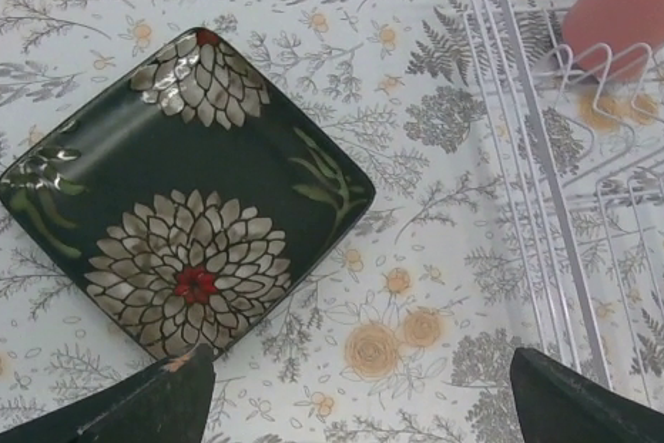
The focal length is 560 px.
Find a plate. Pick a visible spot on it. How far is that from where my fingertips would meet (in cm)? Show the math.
Where the fingertips would meet: at (361, 359), depth ~ 14.9 cm
Plate: at (188, 194), depth ~ 40.0 cm
Forward = object depth - fingertip depth = 40.0 - 14.9 = 25.1 cm
Right of the fingertips ~ -12.6 cm
Down from the fingertips ~ -8.7 cm
Total distance = sqrt(forward**2 + right**2 + down**2) = sqrt(25.1**2 + (-12.6)**2 + (-8.7)**2) = 29.4 cm
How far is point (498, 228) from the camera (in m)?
0.44
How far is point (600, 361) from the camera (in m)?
0.40
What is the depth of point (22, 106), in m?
0.40
